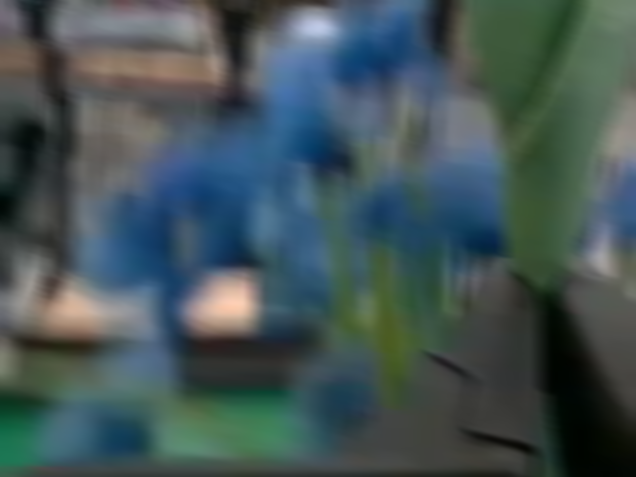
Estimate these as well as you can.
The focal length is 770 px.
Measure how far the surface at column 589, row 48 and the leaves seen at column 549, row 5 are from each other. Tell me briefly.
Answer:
roughly 0.7 centimetres
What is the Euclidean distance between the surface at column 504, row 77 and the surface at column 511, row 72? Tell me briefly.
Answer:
I'd say 0.1 centimetres.
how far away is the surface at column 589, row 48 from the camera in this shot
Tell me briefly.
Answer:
Somewhere near 9.0 centimetres.
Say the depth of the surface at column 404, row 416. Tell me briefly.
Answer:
Looks like 6.4 centimetres.
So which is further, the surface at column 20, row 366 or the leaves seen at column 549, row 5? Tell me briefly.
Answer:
Farther: the surface at column 20, row 366
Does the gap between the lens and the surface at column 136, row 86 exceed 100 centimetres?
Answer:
Yes.
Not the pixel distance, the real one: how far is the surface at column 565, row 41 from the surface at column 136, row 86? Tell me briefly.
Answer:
~179.7 centimetres
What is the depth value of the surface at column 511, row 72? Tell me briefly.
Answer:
It's roughly 9.4 centimetres from the lens.
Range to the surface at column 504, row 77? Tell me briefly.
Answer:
9.4 centimetres, roughly.
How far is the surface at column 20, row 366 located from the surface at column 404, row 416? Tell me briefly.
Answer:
Estimated: 57.4 centimetres.
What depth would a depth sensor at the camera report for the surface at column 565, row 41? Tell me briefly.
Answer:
Estimated at 9.1 centimetres.
